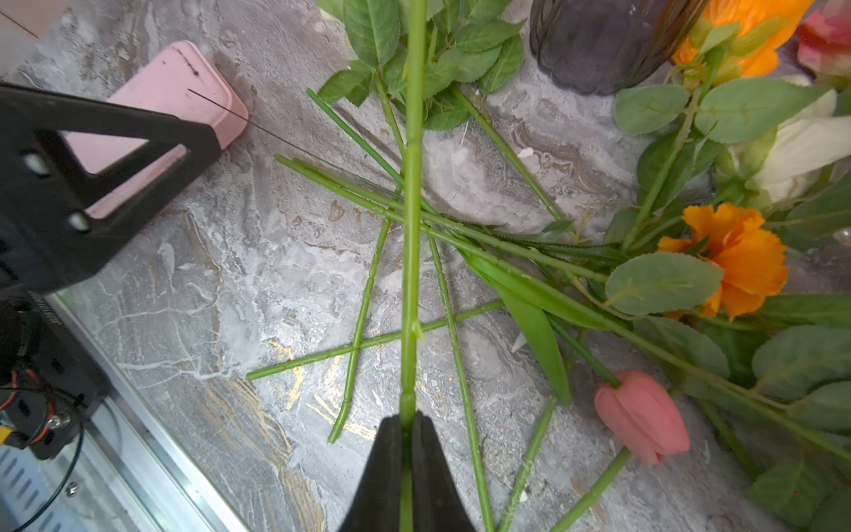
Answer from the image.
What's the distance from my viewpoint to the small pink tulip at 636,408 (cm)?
16.4 cm.
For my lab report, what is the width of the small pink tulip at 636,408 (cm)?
3.5 cm.
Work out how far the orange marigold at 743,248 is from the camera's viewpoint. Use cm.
14.7 cm.
